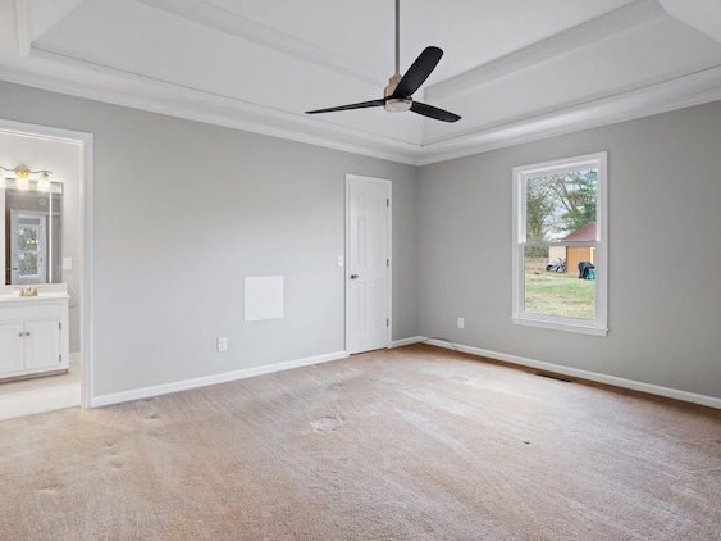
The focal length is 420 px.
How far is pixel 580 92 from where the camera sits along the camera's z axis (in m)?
3.89

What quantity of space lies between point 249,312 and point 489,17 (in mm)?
3312

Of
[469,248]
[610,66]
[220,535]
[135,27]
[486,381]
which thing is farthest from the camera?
[469,248]

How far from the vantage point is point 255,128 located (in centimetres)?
428

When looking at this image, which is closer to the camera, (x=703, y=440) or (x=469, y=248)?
(x=703, y=440)

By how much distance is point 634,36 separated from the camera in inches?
130

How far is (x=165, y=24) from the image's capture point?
300 centimetres

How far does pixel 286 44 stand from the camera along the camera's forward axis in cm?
347

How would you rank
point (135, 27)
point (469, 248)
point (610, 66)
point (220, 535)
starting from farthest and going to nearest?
point (469, 248), point (610, 66), point (135, 27), point (220, 535)

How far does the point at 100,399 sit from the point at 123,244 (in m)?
1.30

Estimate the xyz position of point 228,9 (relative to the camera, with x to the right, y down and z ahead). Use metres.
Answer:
(-0.95, -1.87, 3.00)

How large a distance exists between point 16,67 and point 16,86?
178 mm

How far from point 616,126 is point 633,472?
10.2ft

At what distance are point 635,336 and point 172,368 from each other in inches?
170

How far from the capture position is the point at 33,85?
3088 millimetres

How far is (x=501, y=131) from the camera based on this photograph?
4576 mm

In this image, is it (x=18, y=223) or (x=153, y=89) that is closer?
(x=153, y=89)

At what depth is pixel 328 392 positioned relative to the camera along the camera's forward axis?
12.7ft

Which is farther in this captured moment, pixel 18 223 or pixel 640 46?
pixel 18 223

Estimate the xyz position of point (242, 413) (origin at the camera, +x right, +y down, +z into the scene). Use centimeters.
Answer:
(-95, 114, 335)

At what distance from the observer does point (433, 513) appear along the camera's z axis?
2126mm

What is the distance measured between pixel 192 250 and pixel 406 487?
109 inches

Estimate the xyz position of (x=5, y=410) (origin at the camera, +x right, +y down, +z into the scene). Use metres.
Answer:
(-2.90, 1.15, 3.33)
